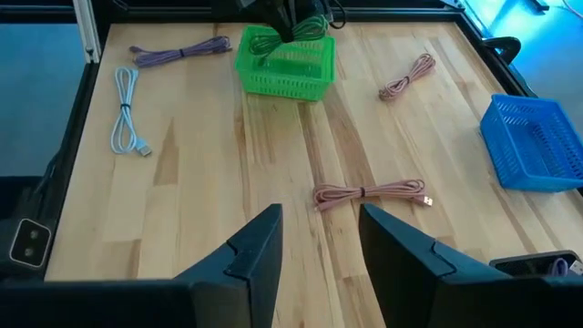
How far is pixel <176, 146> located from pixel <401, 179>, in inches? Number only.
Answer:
12.9
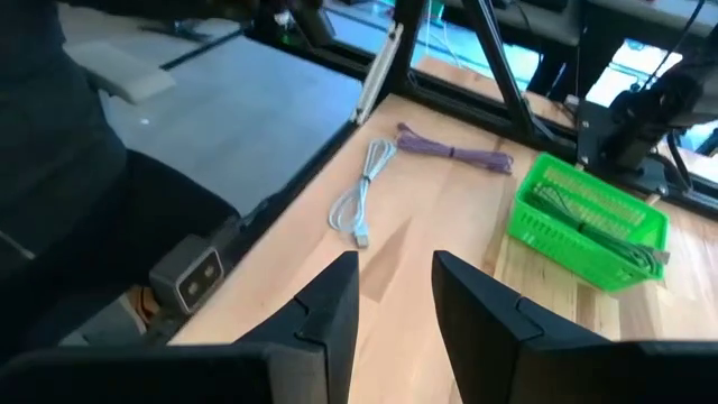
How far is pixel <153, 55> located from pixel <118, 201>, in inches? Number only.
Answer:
74.3
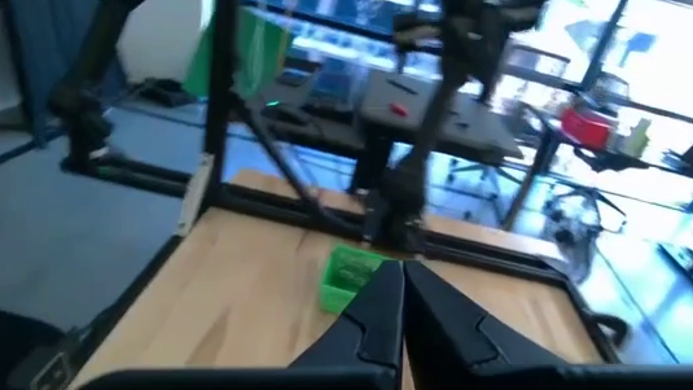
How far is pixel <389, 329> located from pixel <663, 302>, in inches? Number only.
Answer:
123.8
